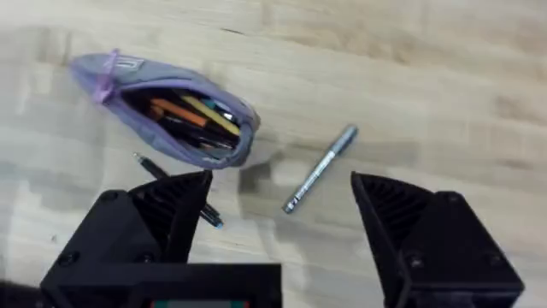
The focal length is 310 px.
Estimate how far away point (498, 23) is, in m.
0.406
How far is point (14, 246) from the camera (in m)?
0.412
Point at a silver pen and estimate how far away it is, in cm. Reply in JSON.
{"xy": [320, 168], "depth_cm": 39.7}
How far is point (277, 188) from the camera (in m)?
0.407
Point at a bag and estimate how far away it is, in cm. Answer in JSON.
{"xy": [171, 115], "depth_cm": 37.8}
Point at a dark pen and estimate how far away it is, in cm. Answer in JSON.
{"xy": [154, 168], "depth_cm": 40.5}
